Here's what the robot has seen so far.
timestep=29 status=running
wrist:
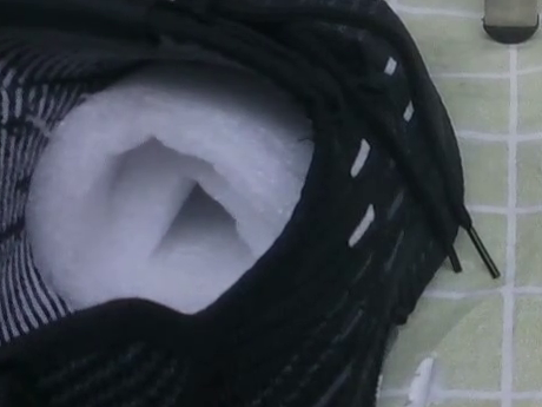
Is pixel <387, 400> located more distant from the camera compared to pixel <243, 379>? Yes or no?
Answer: Yes
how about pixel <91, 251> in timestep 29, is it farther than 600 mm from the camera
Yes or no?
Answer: No
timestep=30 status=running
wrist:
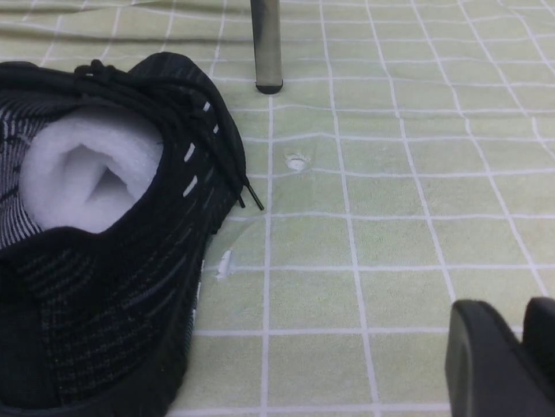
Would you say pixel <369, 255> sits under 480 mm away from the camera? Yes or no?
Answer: Yes
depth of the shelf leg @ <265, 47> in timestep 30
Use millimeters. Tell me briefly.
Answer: About 432 mm.
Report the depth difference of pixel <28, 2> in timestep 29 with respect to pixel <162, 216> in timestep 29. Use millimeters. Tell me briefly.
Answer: Looks like -39 mm.
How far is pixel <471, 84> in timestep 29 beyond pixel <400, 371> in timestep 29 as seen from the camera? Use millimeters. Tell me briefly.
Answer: Looks like 112 mm.
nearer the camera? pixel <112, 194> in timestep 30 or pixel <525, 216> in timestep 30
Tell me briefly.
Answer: Pixel <112, 194> in timestep 30 is the nearer one.
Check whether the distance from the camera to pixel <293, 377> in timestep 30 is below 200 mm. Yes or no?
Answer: No
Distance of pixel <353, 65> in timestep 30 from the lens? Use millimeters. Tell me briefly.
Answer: I'd say 479 mm.
